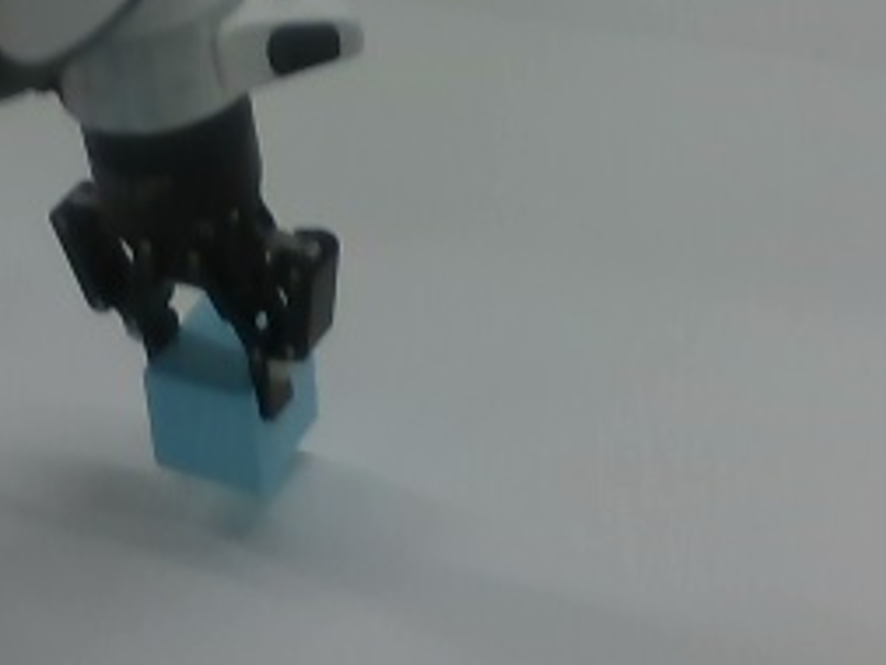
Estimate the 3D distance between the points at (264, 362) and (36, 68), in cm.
22.9
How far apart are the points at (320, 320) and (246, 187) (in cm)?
7.8
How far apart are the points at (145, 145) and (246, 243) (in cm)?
7.1
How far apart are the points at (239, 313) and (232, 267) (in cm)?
2.3
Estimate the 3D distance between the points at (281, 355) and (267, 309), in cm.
2.3
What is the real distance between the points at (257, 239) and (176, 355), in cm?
11.6
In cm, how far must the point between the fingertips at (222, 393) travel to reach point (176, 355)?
2.9
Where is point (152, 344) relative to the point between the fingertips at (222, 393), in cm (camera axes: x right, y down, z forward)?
-3.3, -2.4, -1.1
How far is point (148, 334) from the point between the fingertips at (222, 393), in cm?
4.6
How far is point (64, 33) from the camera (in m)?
0.784
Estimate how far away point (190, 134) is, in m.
0.885
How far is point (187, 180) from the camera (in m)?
0.892
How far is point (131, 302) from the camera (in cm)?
98.0
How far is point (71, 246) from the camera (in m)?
0.979
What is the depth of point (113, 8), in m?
0.798
